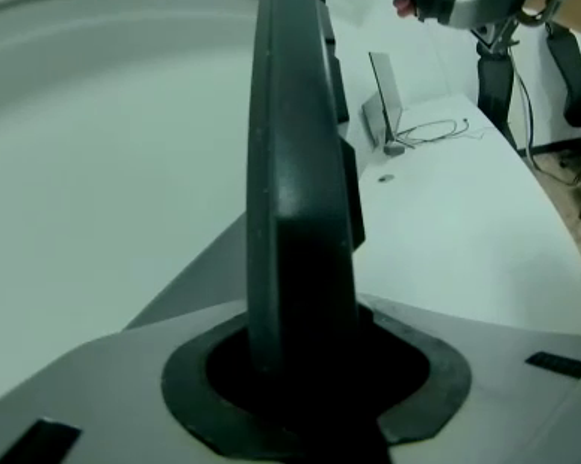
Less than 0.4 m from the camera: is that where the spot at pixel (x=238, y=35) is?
no
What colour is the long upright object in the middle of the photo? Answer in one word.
Black
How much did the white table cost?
Can't tell from the photo.
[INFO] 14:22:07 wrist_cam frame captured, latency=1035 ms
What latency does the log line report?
1035 ms
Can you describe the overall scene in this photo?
A dark, slim object with raised parts along one side, which looks like a keyboard seen from its edge, stands upright close to the camera above a grey gripper part. Behind it is a white table with a laptop-like object and a loose cable near its far end. Dark equipment and part of the floor can be seen toward the upper right.
